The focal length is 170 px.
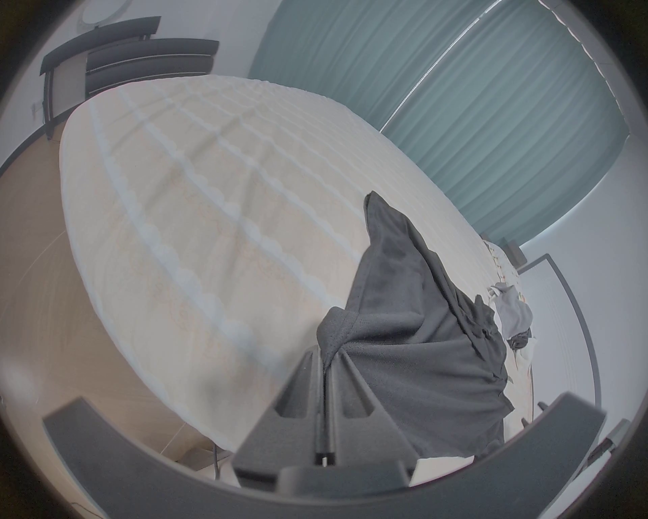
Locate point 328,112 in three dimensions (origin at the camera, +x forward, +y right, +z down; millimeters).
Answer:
(600, 20, -616)

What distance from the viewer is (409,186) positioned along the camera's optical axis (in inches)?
21.22

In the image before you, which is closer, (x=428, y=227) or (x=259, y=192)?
(x=259, y=192)

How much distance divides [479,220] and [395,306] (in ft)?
5.92

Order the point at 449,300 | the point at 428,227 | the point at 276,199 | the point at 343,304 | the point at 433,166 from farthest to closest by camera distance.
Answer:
the point at 433,166 → the point at 428,227 → the point at 449,300 → the point at 276,199 → the point at 343,304

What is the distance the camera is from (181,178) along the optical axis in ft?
0.47

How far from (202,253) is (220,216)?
43 mm

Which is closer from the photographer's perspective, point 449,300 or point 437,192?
point 449,300

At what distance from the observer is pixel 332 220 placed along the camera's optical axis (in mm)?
225

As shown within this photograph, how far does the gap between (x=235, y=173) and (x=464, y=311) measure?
1.437 ft

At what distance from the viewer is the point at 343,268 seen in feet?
0.63

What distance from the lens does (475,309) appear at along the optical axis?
282 mm

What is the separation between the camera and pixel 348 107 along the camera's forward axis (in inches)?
48.29

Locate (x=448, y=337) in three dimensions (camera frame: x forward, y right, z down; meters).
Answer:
(0.220, 0.192, 0.120)

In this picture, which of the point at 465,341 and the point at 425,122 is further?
the point at 425,122

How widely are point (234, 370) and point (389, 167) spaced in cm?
64.8

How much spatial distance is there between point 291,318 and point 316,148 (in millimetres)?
327

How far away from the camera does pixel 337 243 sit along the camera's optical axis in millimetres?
206

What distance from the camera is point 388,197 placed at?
0.37 metres

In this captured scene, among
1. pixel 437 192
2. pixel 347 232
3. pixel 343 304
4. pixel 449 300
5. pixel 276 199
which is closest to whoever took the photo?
pixel 343 304

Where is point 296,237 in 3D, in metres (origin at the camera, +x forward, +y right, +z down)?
(0.182, -0.028, -0.023)

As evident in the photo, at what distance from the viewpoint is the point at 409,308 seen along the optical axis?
0.20 meters

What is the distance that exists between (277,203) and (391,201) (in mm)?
273
